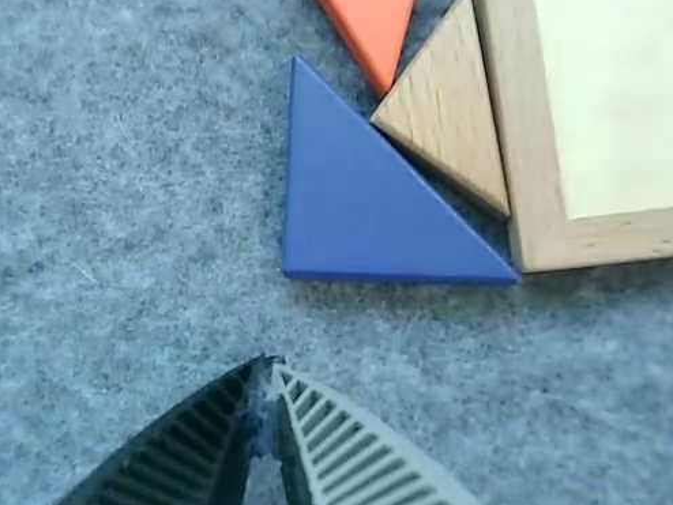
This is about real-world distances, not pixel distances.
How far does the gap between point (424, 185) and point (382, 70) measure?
2.4 centimetres

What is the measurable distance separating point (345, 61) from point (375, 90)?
0.011m

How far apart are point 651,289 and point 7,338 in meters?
0.136

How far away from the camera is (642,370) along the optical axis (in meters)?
0.126

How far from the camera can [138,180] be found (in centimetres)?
13.3

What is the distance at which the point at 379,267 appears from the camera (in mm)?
120

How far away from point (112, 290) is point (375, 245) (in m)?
0.058

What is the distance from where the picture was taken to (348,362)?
129 mm

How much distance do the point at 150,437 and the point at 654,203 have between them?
10.2cm

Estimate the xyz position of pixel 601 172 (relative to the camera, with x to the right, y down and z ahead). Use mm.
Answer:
(51, -15, 123)

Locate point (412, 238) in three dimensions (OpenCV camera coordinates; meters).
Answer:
(0.015, -0.003, 0.120)

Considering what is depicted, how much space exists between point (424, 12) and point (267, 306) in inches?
2.78

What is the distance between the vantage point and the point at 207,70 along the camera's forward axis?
0.134 m

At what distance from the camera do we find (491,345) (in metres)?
0.128

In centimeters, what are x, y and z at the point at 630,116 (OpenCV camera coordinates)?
(5.7, -2.7, 12.6)

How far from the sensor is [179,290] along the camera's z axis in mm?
131

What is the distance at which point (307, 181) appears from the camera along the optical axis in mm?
122

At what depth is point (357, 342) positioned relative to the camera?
0.422ft
